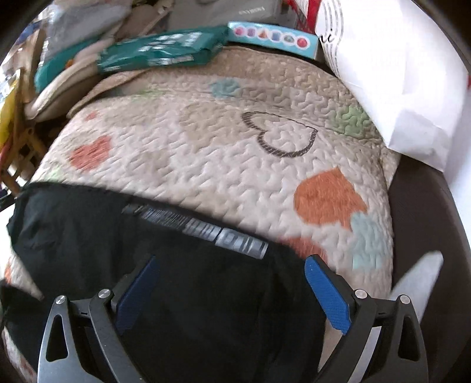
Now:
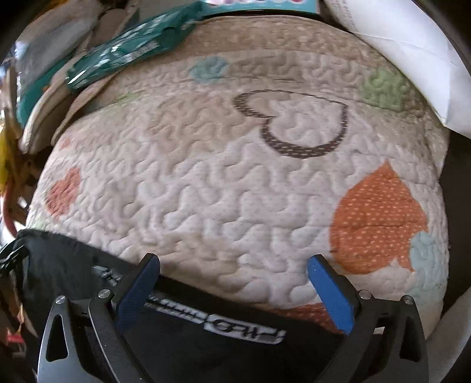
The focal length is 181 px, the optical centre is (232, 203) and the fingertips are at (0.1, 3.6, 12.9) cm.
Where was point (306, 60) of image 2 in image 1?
[296, 95]
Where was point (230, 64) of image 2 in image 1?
[241, 88]
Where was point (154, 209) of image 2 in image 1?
[183, 173]
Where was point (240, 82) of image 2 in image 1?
[246, 103]
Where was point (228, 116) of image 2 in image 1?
[237, 125]
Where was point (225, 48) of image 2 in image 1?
[240, 75]
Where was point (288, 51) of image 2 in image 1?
[284, 86]
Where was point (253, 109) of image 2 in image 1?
[254, 124]
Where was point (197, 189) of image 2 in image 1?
[215, 164]
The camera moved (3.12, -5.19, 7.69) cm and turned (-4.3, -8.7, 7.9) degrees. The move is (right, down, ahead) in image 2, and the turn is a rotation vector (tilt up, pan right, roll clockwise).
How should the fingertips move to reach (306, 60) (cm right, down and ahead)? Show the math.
In image 1: (296, 95)
Lens distortion: too large to triangulate
Estimated depth ≈ 16.7 cm
Right of the camera ≈ 9.7 cm
Down from the camera ≈ -18.7 cm
From the fingertips = (right, down, depth) − fingertips = (9.7, -18.7, 16.7) − (0.1, 3.6, 12.9) = (9.6, -22.3, 3.8) cm
Is that point where the fingertips would close? no
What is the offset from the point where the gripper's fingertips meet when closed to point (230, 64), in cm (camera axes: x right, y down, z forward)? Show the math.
In image 1: (241, 88)
Lens distortion: significant, but it mostly cancels in the depth
Without the rotation = (241, 88) rotated by (4.3, 8.7, -7.9) degrees = (252, 64)
Shift in x = 252 − 230 = 22 px
Pixels from centre = 252 − 232 = 20 px
Depth = (focal length × move right − pixels from centre × move ahead) ÷ shift = (181 × 3.12 − 20 × 7.69) ÷ 22 = (564.72 − 153.8) ÷ 22 = 410.92 ÷ 22 = 18.7 cm
Right of the camera ≈ -0.3 cm
Down from the camera ≈ -18.2 cm
From the fingertips = (right, down, depth) − fingertips = (-0.3, -18.2, 18.7) − (0.1, 3.6, 12.9) = (-0.4, -21.8, 5.8) cm
Is that point where the fingertips would close? no
